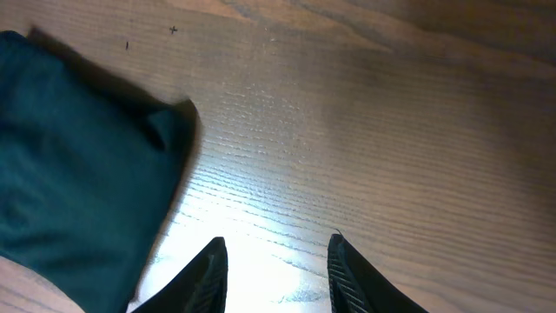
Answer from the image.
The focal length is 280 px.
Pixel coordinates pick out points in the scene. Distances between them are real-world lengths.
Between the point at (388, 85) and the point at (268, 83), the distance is 0.09 m.
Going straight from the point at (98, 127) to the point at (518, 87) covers 0.30 m.
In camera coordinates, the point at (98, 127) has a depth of 0.21 m.
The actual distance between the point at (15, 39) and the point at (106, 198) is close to 0.14 m.
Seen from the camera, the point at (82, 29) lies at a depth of 0.21 m.
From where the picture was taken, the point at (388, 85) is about 0.20 m away.
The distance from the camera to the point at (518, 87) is 0.20 m.
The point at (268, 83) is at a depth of 0.21 m.
